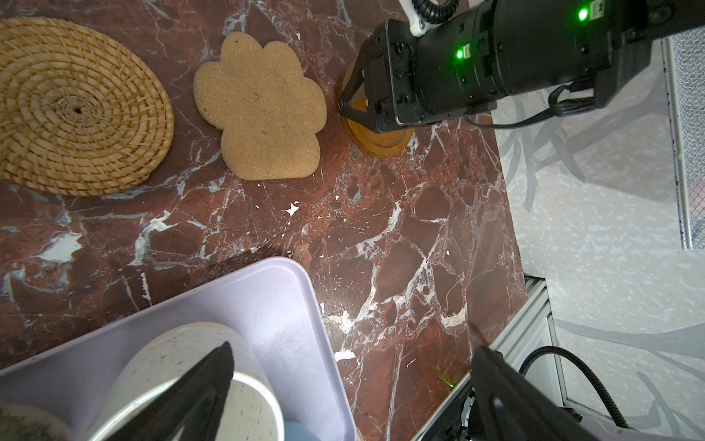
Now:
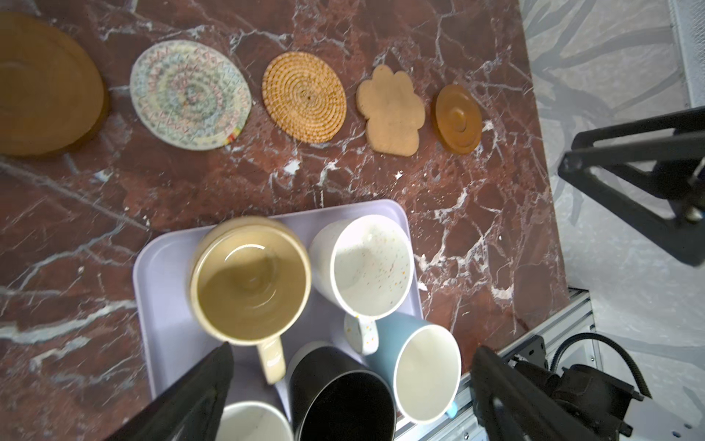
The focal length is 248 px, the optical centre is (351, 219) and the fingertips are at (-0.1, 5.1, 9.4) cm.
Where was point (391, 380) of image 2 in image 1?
out of view
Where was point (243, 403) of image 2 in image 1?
out of view
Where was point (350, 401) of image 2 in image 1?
out of view
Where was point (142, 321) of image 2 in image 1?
out of view
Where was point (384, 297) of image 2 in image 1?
out of view
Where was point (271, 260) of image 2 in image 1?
out of view
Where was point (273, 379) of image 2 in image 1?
out of view
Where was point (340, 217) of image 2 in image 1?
[186, 309]
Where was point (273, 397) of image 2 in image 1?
out of view
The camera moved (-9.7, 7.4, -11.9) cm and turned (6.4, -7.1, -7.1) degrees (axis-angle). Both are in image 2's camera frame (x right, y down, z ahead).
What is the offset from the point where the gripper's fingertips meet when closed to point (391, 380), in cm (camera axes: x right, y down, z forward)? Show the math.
In image 1: out of view, so can't triangulate
Estimated depth ≈ 22.2 cm
Right of the camera ≈ 3.6 cm
Down from the camera ≈ 13.5 cm
Offset = (right, down, depth) − fingertips = (3.6, 13.5, 22.2) − (-0.1, 5.1, 9.4) = (3.7, 8.4, 12.8) cm
If I closed now, would that point be between the fingertips? no
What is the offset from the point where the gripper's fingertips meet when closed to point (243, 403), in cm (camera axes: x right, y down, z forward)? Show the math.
In image 1: out of view, so can't triangulate
Estimated depth ≈ 18.9 cm
Right of the camera ≈ -8.2 cm
Down from the camera ≈ 13.1 cm
Offset = (right, down, depth) − fingertips = (-8.2, 13.1, 18.9) − (-0.1, 5.1, 9.4) = (-8.1, 8.0, 9.5) cm
If I closed now, would that point be between the fingertips? no
